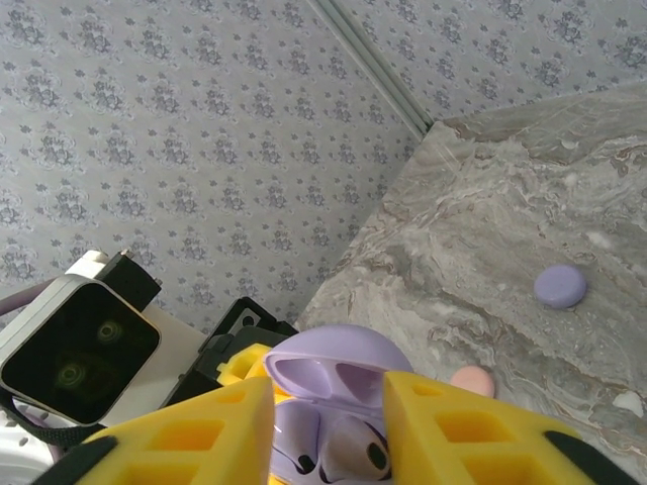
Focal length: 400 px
the lilac disc less than 0.72 m from the end effector fingertips -> Yes
how far is the case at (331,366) away from the gripper tips
Answer in m. -> 0.008
If the end effector should aim straight at the earbud at (297,419), what in-plane move is needed (m)? Use signs: + is right and up. -> -0.008, -0.011
From where this photo was taken, how far away is the earbud at (297,419) (m)? -> 0.099
